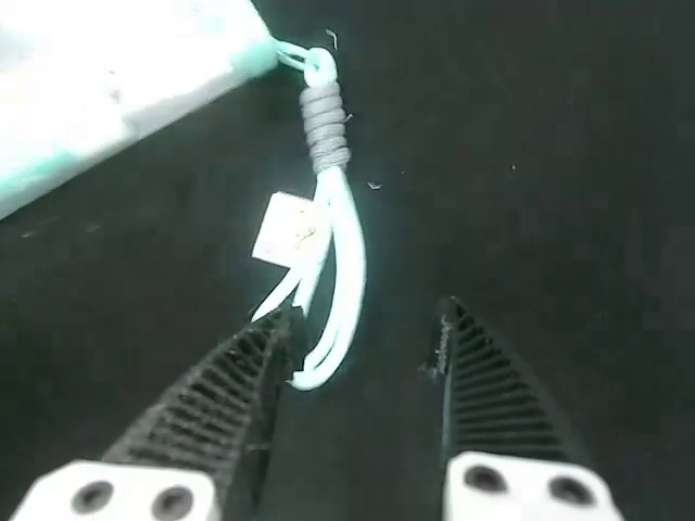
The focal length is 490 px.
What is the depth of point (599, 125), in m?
0.236
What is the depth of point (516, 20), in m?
0.232
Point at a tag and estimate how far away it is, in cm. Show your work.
Pixel: (288, 236)
Opposite edges: (278, 264), (300, 197)
Apparent span = sqrt((300 - 278)^2 + (264 - 197)^2) = 71 px
True span: about 3.1 cm
Distance = focal length * true span / apparent span = 490 * 3.1 / 71 = 21.4 cm
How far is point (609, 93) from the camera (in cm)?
23.7
